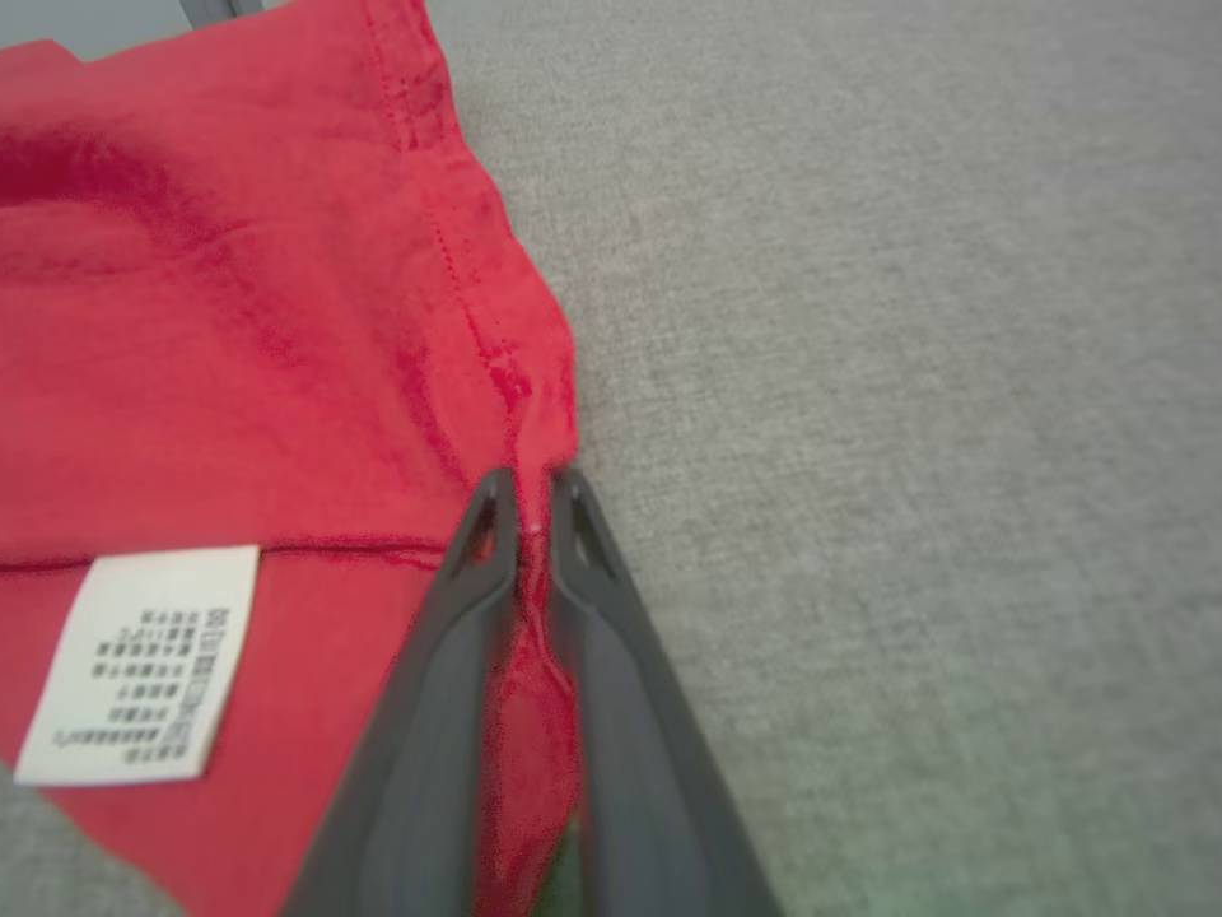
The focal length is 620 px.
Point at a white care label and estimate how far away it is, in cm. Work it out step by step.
Pixel: (135, 664)
Opposite edges: (104, 784), (179, 550)
Apparent size = √((179 − 104)² + (784 − 550)²) = 246 px
True size ≈ 3.2 cm
Distance from the camera = focal length × true size ÷ apparent size = 620 × 3.2 ÷ 246 = 8.1 cm
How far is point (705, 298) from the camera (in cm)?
11.7
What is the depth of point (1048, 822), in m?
0.068
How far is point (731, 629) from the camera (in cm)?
8.4
